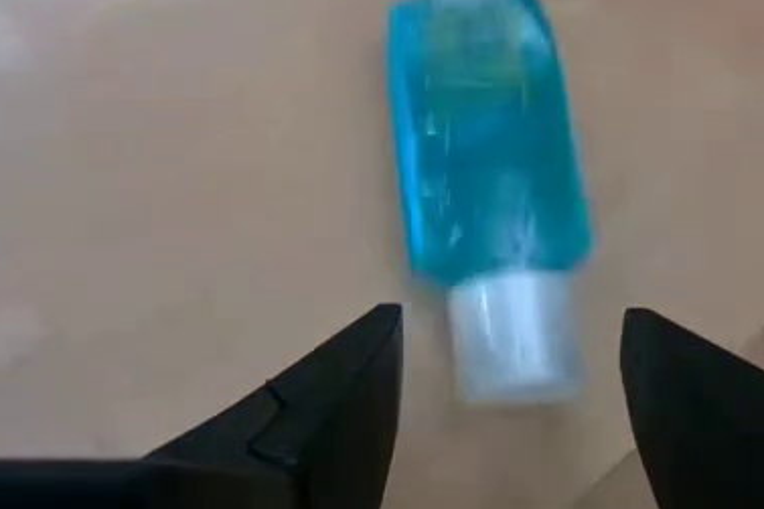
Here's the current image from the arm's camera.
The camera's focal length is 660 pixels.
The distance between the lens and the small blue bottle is 12.5 centimeters.
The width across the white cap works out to 2.2 centimeters.
